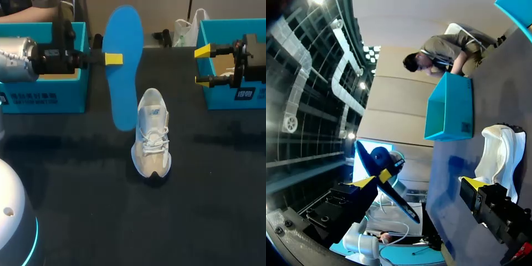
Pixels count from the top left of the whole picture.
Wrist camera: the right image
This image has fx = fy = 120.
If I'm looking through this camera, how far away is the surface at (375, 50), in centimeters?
Approx. 415.6 centimeters.

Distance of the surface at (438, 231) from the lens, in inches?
Approx. 21.5 inches.

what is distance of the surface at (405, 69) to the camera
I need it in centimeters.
Approx. 236.0 centimeters.

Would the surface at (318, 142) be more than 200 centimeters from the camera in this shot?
Yep.

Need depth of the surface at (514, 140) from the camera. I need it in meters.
Approx. 0.167 meters.

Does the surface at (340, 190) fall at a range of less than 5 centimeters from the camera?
Nope.

